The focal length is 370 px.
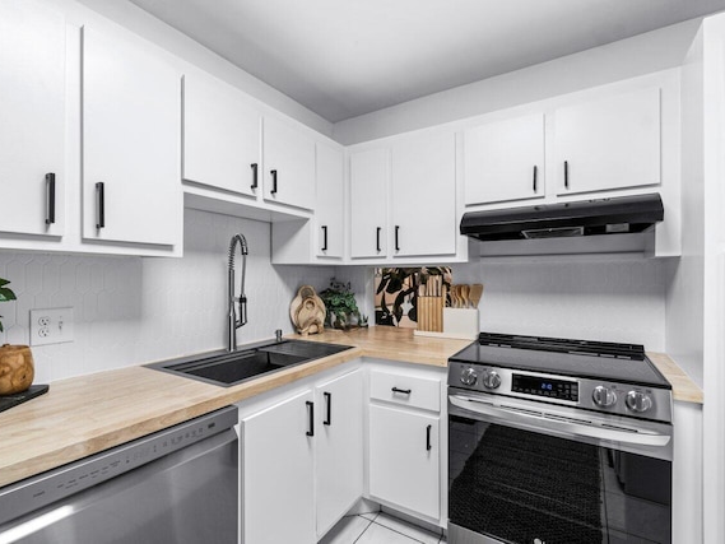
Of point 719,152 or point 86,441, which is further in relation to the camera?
point 719,152

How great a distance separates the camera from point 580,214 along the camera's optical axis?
1645 mm

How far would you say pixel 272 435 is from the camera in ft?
4.73

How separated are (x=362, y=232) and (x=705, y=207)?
162 cm

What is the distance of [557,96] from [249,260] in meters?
1.92

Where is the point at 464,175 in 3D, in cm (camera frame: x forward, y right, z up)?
(211, 57, 54)

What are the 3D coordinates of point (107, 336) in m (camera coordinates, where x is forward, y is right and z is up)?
(1.52, -1.07, -0.27)

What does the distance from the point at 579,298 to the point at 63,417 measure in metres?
2.33

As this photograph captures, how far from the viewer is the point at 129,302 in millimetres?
1599

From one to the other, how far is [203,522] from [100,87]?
1.43 meters

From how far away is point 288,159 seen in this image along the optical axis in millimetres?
1989

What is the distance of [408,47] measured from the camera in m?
2.02

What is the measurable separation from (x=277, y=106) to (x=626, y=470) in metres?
2.59

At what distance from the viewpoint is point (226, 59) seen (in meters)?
2.08

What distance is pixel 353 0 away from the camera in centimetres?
165

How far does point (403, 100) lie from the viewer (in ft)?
8.59

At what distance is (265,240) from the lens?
2.31 meters

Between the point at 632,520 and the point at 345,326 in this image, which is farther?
the point at 345,326

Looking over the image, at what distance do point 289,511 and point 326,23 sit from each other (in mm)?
2203

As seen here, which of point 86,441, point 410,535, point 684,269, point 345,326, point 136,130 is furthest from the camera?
point 345,326

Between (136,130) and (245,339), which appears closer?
(136,130)

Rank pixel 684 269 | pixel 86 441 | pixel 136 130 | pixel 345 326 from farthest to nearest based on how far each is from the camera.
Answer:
1. pixel 345 326
2. pixel 684 269
3. pixel 136 130
4. pixel 86 441

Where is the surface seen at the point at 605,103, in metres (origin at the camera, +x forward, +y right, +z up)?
(1.78, 1.12, 0.78)
